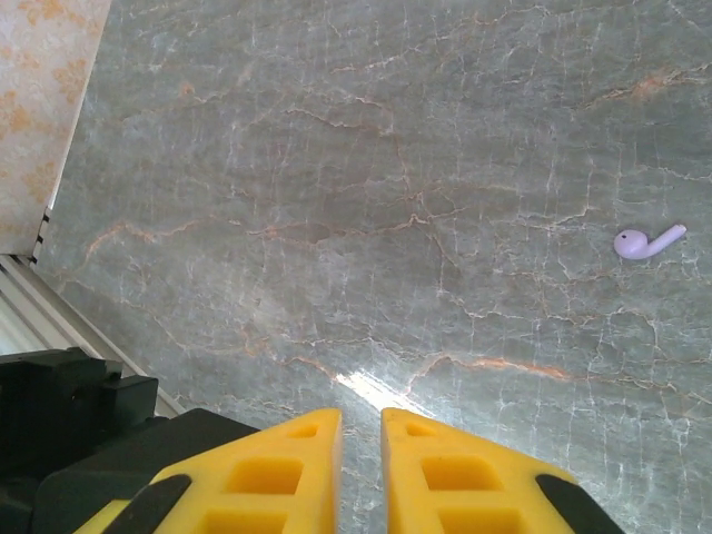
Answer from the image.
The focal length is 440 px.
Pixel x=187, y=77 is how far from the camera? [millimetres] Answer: Roughly 418 mm from the viewpoint.
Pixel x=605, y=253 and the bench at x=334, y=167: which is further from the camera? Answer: Looks like the bench at x=334, y=167.
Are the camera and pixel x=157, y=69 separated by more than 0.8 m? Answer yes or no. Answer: no
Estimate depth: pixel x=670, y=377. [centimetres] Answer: The camera is 22.5 cm from pixel x=670, y=377.
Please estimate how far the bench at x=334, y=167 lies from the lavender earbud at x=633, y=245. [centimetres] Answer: They're about 20.5 cm apart.
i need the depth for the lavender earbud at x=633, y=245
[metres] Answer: That's 0.226 m.
